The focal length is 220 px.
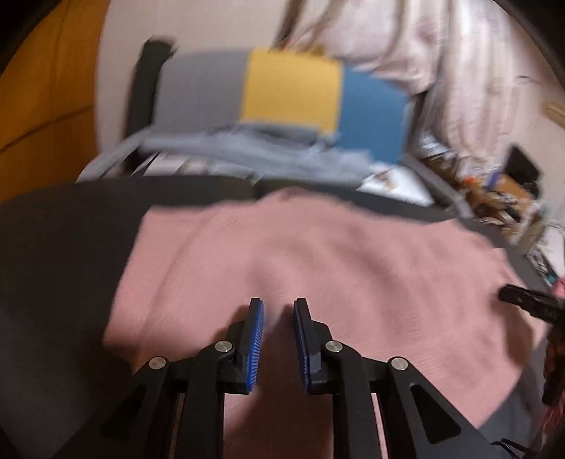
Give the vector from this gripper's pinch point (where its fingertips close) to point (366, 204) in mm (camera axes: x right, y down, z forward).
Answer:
(153, -105, 223)

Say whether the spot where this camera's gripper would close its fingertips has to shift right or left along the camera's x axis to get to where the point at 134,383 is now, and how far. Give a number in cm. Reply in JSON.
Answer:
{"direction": "left", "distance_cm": 4.7}

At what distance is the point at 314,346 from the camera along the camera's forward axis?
0.08m

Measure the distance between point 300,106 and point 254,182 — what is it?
1.904ft

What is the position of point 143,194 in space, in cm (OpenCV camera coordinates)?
(-20.0, -7.5, 27.0)

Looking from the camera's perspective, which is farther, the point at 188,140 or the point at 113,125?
the point at 113,125

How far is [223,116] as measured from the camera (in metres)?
0.70

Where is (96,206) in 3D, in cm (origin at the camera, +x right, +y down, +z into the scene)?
(-27.0, -5.7, 23.4)

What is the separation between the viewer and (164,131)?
69.9 centimetres

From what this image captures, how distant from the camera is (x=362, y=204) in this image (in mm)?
351

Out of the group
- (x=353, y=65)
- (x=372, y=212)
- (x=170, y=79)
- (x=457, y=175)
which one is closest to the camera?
(x=372, y=212)

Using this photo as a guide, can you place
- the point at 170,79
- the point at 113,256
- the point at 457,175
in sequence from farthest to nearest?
the point at 457,175 > the point at 170,79 > the point at 113,256

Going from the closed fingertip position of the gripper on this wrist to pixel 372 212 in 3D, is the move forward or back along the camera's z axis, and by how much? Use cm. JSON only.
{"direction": "forward", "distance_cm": 20.4}

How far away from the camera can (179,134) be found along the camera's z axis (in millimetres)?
713

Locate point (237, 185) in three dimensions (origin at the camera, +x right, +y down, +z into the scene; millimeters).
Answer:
(-66, -94, 331)

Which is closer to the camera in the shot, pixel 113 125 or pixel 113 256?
pixel 113 256

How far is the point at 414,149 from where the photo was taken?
41.77 inches

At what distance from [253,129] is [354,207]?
1.727ft

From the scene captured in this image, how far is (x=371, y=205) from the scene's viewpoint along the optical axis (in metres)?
0.35

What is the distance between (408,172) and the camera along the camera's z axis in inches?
32.72

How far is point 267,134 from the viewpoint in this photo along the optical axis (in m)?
0.68

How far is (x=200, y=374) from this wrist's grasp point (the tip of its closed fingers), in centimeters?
7.7

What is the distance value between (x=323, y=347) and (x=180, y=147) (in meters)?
0.70

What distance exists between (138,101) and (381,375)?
111.4cm

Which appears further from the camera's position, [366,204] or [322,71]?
[322,71]

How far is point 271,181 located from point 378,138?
2.434 feet

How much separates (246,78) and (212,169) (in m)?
0.43
